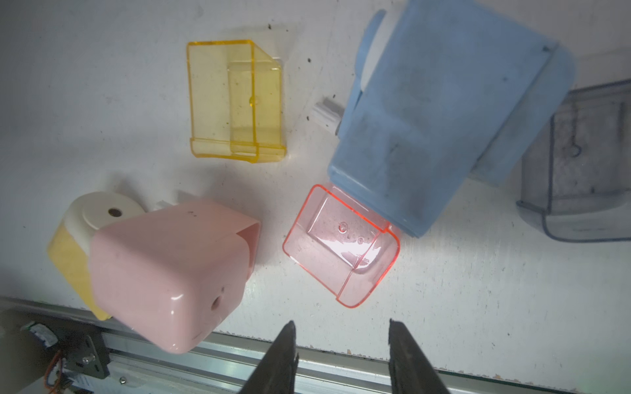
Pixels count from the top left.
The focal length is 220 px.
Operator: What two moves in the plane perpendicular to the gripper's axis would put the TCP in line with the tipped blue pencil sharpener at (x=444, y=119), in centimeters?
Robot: 3.9 centimeters to the right, then 7.7 centimeters up
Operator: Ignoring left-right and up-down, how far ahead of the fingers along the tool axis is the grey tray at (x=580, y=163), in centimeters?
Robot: approx. 5.2 centimeters
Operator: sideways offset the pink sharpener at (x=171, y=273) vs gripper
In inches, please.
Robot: 3.3 inches to the left
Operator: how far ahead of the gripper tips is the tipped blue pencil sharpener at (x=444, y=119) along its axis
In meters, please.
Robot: approx. 0.026 meters
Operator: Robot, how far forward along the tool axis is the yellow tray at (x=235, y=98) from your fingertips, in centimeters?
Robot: approx. 10.6 centimeters
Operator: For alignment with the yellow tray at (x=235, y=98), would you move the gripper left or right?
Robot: left
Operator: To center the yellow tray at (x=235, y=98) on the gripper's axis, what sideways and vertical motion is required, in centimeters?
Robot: 6.9 centimeters to the left, then 8.0 centimeters up
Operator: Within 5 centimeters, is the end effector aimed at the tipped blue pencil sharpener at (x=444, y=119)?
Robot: no
